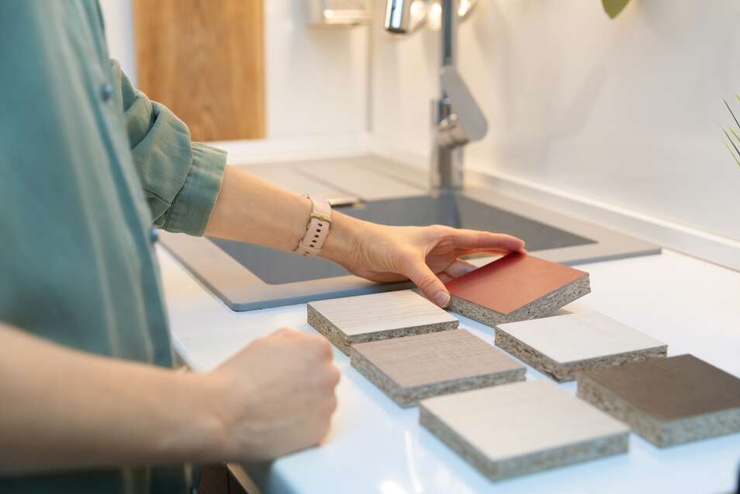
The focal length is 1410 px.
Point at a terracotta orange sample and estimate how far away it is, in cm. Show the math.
Position in the image: (516, 290)
Opposite edges: (452, 297), (589, 281)
Size in pixels = √((589 − 452)² + (297 − 281)²) = 138 px
Actual size ≈ 11.4 cm
Distance = focal length × actual size ÷ size in pixels = 1410 × 11.4 ÷ 138 = 116.5 cm
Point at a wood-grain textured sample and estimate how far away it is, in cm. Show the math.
Position in the image: (521, 429)
Opposite edges: (420, 420), (627, 435)
Size in pixels = √((627 − 420)² + (435 − 420)²) = 208 px
Actual size ≈ 13.6 cm
Distance = focal length × actual size ÷ size in pixels = 1410 × 13.6 ÷ 208 = 92.2 cm
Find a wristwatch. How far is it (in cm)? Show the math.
Position in the image: (316, 227)
Opposite edges: (307, 256), (324, 200)
Size in pixels = √((324 − 307)² + (256 − 200)²) = 59 px
Actual size ≈ 5.1 cm
Distance = focal length × actual size ÷ size in pixels = 1410 × 5.1 ÷ 59 = 121.9 cm
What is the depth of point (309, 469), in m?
0.921
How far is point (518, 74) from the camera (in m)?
1.656
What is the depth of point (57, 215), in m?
0.909
